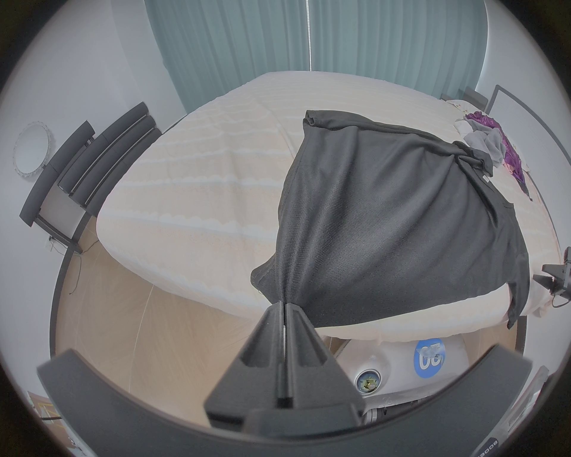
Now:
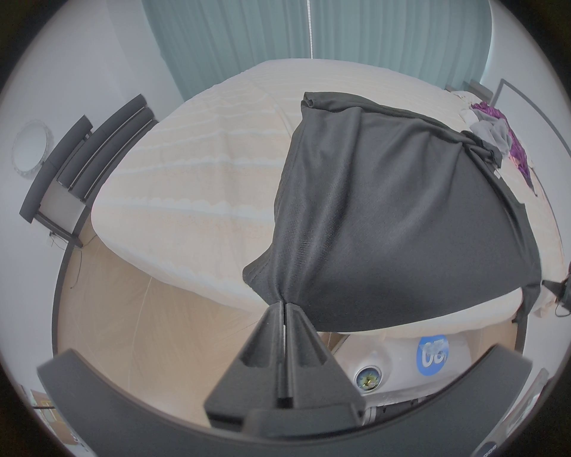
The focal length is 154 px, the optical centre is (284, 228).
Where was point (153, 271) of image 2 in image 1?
[163, 283]
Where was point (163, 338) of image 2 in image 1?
[165, 346]
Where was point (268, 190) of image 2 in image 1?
[274, 211]
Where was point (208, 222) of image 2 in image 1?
[220, 240]
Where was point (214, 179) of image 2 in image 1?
[223, 198]
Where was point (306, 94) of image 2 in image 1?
[308, 112]
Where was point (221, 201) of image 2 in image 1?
[231, 220]
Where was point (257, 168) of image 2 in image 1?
[263, 189]
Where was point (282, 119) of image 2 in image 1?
[285, 139]
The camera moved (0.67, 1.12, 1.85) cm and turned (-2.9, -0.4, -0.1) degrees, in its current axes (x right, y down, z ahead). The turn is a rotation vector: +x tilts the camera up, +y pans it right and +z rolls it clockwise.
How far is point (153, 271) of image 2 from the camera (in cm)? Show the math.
Match in image 1: (163, 283)
Lens distortion: too large to triangulate
Depth ≈ 17.6 cm
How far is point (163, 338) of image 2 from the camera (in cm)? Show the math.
Match in image 1: (165, 346)
Lens distortion: too large to triangulate
Depth ≈ 43.8 cm
